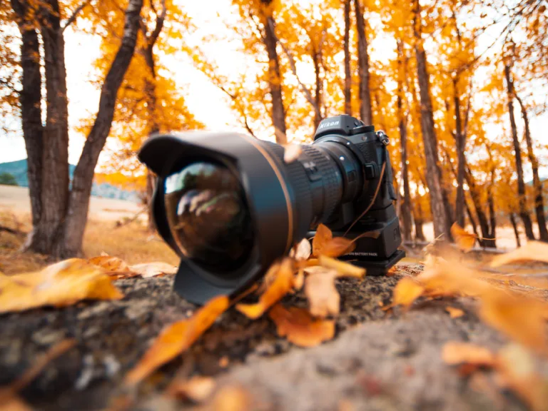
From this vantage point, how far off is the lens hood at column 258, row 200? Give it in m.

Around 0.229m.

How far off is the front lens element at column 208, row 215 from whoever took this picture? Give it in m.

Around 0.246m.

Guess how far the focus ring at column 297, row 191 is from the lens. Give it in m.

Around 0.269m.

